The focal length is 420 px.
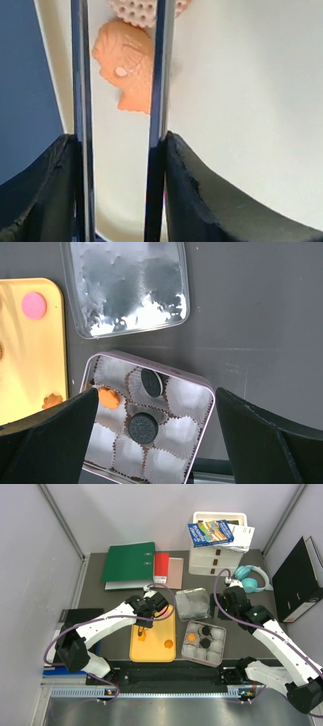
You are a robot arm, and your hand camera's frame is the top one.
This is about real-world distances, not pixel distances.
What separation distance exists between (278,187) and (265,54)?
0.294 feet

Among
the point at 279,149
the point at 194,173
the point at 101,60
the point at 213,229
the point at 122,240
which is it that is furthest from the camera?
the point at 122,240

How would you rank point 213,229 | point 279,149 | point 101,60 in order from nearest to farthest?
point 213,229, point 101,60, point 279,149

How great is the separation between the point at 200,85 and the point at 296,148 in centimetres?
6.9

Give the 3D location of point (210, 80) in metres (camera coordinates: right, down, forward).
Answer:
(0.028, -0.023, 0.244)

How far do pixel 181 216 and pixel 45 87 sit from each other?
186 mm

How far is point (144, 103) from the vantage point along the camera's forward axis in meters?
0.25

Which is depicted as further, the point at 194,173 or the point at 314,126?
the point at 314,126

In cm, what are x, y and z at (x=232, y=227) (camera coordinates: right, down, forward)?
(1.1, 1.8, 7.2)

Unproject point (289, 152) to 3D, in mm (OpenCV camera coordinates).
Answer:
(75, 18, 259)

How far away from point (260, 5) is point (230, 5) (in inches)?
0.60

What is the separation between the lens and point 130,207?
30.1cm

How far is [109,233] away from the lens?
30.8 centimetres

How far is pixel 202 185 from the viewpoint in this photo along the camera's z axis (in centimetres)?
9.9

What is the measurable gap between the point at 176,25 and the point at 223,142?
7.8cm

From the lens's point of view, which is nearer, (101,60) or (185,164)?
(185,164)

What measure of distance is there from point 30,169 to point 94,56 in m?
0.13

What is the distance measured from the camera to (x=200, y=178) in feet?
0.34

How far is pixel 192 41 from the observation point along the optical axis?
0.23 meters

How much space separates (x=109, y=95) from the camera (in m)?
0.26

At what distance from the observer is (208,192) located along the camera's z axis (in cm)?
9.5

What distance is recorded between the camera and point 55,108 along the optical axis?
272mm

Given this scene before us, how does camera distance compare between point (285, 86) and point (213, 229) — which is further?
point (285, 86)
